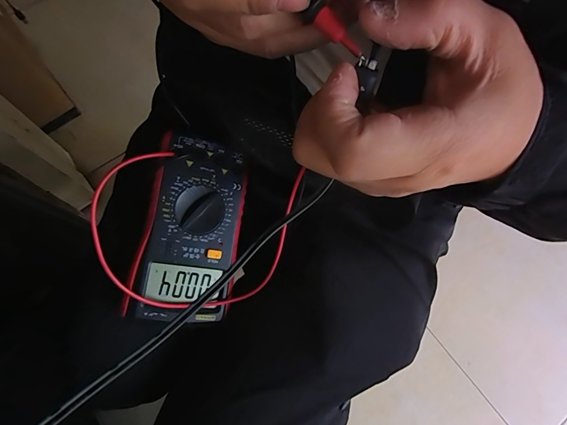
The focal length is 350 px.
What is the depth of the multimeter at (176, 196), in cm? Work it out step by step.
Edges: (212, 142), (168, 321)
Actual size ≈ 16.7 cm
Size in the image = √((212 - 168)² + (321 - 142)²) = 184 px
Distance from the camera = focal length × actual size / size in the image = 350 × 16.7 / 184 = 31.8 cm
